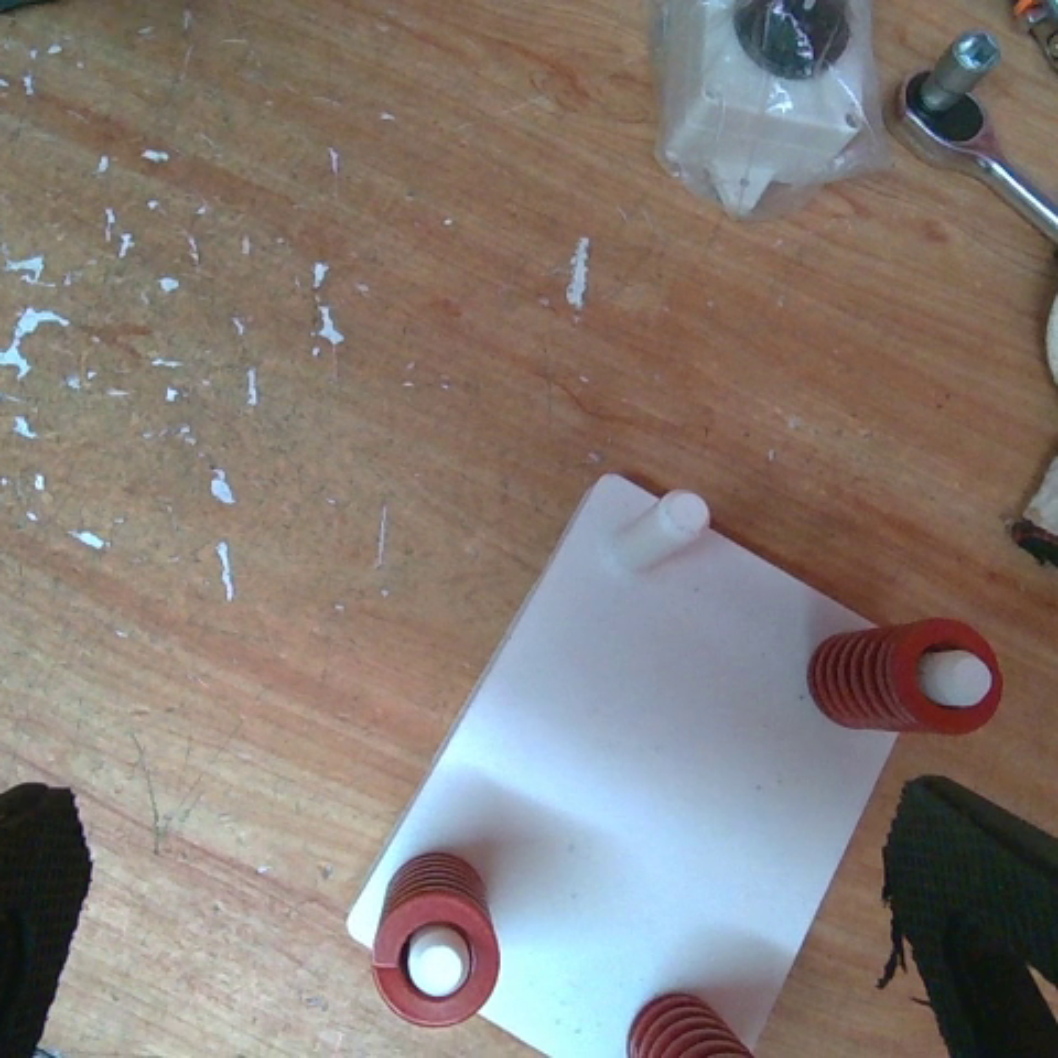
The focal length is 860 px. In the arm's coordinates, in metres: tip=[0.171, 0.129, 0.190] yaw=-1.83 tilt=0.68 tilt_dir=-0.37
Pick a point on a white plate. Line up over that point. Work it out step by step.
White plate: pixel (662, 750)
Spot straight below the gripper: (444, 746)
Offset right in the picture ≈ 0.066 m
Offset up in the picture ≈ -0.002 m
Picture right, in the arm's axes = (cos(yaw), sin(yaw)) = (cos(-1.83), sin(-1.83)) = (-0.256, -0.967)
Picture up, in the arm's axes = (-sin(yaw), cos(yaw)) = (0.967, -0.256)
Move = offset right * picture right + offset up * picture up = 0.066 * (-0.256, -0.967) + (-0.002) * (0.967, -0.256) = (-0.019, -0.063) m
Target = tip + move = (0.171, 0.129) + (-0.019, -0.063) = (0.152, 0.066) m
Length of the move = sqrt((-0.019)^2 + (-0.063)^2) = 0.066 m
Lined up before the move (within 0.02 m)? 0.066 >= 0.02, so no
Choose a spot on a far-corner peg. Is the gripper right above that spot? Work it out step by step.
Far-corner peg: pixel (662, 530)
Spot straight below the gripper: (444, 746)
Offset right in the picture ≈ 0.053 m
Offset up in the picture ≈ 0.054 m
Picture right, in the arm's axes = (cos(yaw), sin(yaw)) = (cos(-1.83), sin(-1.83)) = (-0.256, -0.967)
Picture up, in the arm's axes = (-sin(yaw), cos(yaw)) = (0.967, -0.256)
Move = offset right * picture right + offset up * picture up = 0.053 * (-0.256, -0.967) + 0.054 * (0.967, -0.256) = (0.039, -0.065) m
Target = tip + move = (0.171, 0.129) + (0.039, -0.065) = (0.210, 0.064) m
Length of the move = sqrt(0.039^2 + (-0.065)^2) = 0.076 m
Lined up (within 0.02 m)? 0.076 >= 0.02, so no
